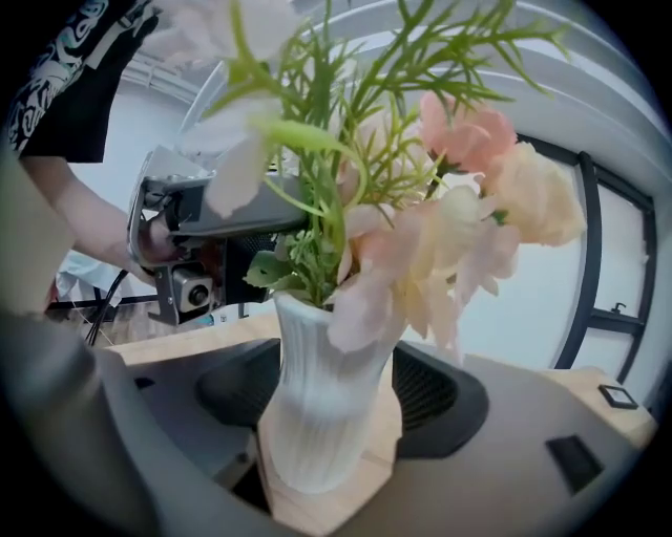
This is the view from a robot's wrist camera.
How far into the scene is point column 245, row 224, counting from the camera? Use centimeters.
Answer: about 7.0 cm
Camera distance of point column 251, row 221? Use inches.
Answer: about 2.8 in
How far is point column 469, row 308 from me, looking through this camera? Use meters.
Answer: about 0.668 m
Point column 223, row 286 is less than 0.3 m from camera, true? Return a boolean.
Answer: true
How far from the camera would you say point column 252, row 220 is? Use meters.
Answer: about 0.070 m
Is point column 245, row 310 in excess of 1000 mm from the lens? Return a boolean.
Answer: true
